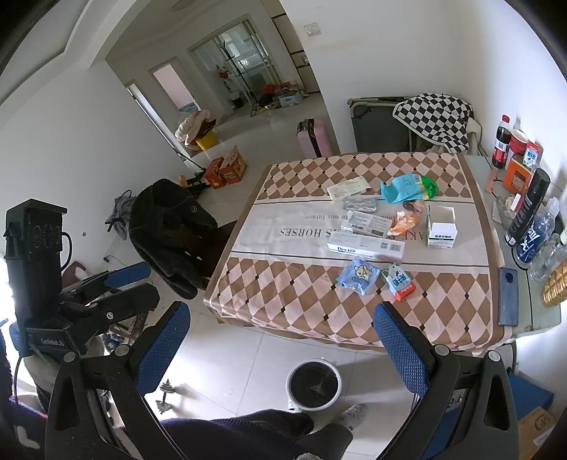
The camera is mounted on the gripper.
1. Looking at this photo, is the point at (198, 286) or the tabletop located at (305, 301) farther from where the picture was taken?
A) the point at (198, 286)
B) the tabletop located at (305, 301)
A
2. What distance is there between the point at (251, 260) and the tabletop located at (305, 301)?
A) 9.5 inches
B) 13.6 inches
A
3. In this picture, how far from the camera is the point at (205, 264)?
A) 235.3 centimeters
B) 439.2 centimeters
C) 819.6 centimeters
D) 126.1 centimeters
D
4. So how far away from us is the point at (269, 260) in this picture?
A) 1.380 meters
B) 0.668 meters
B
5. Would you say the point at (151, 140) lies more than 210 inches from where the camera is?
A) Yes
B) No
B
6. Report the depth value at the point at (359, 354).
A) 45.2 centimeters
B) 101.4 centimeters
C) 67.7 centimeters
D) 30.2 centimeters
B
